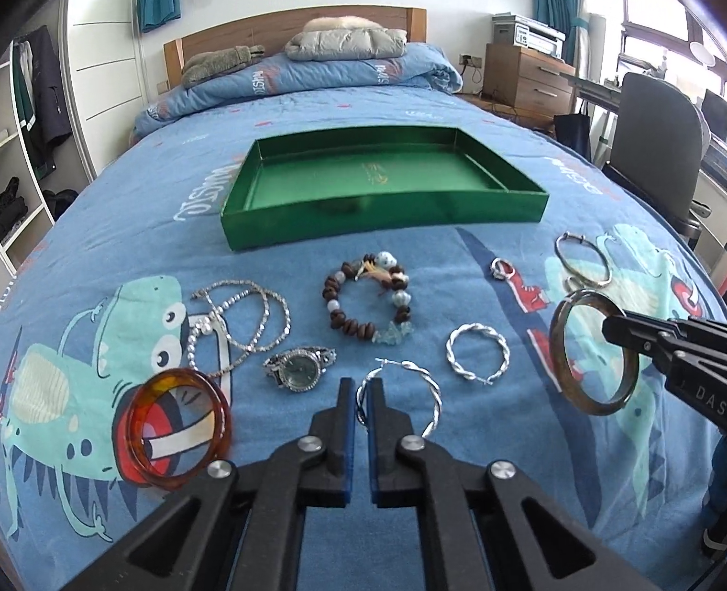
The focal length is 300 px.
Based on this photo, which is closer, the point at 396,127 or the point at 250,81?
the point at 396,127

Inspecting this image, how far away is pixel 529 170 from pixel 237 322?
0.432 metres

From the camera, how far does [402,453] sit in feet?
0.239

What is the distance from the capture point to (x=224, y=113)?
821 millimetres

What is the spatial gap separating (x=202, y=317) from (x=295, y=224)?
0.326 ft

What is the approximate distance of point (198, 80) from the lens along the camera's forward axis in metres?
0.894

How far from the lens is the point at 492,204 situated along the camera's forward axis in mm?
234

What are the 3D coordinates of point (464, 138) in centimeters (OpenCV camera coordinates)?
(14.6, -22.9, 36.5)

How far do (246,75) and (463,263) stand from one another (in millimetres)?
1328

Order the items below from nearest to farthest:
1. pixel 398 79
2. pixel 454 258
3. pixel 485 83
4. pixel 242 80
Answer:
1. pixel 454 258
2. pixel 242 80
3. pixel 398 79
4. pixel 485 83

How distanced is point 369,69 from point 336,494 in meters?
1.423

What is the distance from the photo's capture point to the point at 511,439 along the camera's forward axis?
0.127m

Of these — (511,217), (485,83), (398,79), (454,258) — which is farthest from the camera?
(485,83)

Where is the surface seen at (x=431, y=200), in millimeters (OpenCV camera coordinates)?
(54, -77, 223)

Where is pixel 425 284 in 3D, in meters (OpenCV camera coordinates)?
(0.042, -0.008, 0.197)

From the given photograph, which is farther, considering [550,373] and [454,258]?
[454,258]

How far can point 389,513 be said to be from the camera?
10.7 cm

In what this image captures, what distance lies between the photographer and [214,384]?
14.7cm

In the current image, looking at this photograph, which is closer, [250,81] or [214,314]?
[214,314]

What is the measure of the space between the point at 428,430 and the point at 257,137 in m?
0.560

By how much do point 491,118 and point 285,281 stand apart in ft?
2.646

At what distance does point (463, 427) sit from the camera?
0.440 feet

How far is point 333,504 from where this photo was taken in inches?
2.45
